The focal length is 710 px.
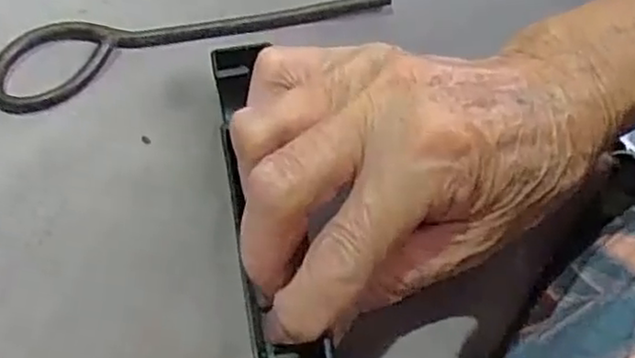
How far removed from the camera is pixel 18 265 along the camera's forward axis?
26.6cm

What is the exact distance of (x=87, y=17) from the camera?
32.7 centimetres

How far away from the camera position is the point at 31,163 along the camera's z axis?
11.22 inches

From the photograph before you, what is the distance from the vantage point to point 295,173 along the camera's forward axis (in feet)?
0.66

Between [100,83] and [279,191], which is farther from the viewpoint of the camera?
[100,83]

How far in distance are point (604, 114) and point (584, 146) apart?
1.5 cm

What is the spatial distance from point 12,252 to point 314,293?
5.10 inches

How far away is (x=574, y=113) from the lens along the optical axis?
0.23 meters

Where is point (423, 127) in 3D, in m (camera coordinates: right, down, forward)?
(0.029, -0.014, 0.196)

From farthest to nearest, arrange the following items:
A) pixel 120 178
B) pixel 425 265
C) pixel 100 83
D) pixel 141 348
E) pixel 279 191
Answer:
1. pixel 100 83
2. pixel 120 178
3. pixel 141 348
4. pixel 425 265
5. pixel 279 191

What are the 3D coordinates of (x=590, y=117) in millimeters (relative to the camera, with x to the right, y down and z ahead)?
(89, -20, 231)

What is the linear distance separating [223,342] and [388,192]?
8.2 cm

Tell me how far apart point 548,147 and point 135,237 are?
151 mm

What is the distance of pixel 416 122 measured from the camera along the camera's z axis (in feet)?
0.65

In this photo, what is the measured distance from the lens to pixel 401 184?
198 mm

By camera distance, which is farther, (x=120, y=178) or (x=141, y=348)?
(x=120, y=178)

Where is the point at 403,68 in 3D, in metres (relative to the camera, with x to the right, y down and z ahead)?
(0.026, -0.033, 0.211)

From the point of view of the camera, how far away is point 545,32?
0.26 metres

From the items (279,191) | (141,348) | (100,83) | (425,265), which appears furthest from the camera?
(100,83)

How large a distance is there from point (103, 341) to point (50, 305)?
2.6cm

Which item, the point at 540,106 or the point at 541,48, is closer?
the point at 540,106

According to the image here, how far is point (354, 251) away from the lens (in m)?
0.20

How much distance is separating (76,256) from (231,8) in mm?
132
